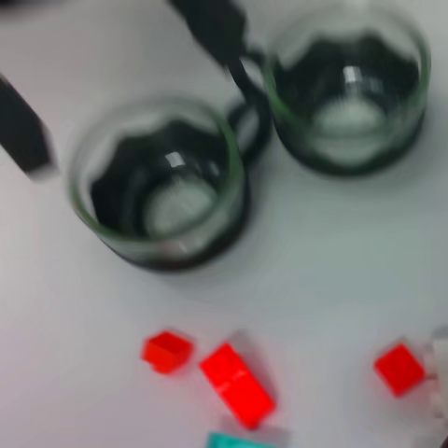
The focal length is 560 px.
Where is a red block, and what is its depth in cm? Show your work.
Pixel: (225, 368)
Edge pixels: (213, 354), (262, 419)
Apparent size = √((262 - 213)² + (419 - 354)²) = 81 px
Actual size ≈ 3.4 cm
Depth = focal length × actual size / apparent size = 560 × 3.4 / 81 = 23.5 cm
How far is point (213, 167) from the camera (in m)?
0.29
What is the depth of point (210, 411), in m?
0.25
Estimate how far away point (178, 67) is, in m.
0.33
